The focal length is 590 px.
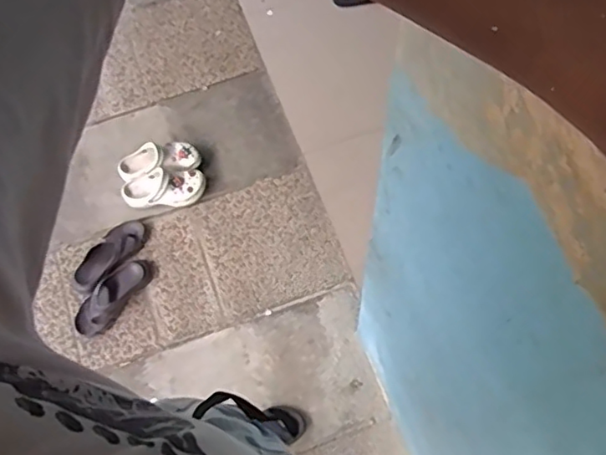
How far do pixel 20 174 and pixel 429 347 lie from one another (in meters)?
0.76

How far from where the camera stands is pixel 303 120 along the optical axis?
7.026 feet

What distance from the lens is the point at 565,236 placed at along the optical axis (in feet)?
1.31

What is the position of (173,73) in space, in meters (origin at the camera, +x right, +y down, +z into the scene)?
(-0.453, -0.542, 2.153)

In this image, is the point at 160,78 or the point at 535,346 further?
the point at 160,78

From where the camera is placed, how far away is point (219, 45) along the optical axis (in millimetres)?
2146

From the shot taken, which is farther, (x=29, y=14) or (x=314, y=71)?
(x=314, y=71)

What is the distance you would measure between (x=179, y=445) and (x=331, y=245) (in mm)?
1551

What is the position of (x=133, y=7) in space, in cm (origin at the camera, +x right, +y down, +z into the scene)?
(-61.3, -79.9, 224.2)

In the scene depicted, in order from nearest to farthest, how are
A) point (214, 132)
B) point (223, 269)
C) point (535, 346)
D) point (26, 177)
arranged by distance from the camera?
point (26, 177) → point (535, 346) → point (223, 269) → point (214, 132)

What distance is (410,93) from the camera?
609 mm

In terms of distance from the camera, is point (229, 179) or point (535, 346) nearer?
point (535, 346)

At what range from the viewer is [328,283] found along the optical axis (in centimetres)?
177.0

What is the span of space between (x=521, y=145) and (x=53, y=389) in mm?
335

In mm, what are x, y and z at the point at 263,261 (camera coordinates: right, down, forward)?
(-118, 106, 1825)

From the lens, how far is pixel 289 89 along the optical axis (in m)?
2.18

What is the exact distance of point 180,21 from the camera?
2226 millimetres

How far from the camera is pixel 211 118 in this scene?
208.3 centimetres

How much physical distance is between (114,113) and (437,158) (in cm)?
169.7

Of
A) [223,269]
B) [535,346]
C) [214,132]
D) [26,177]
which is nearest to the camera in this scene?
[26,177]

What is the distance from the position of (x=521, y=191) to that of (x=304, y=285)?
1.36m

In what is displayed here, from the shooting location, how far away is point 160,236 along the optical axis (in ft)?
6.09

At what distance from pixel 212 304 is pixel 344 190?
59.8 cm
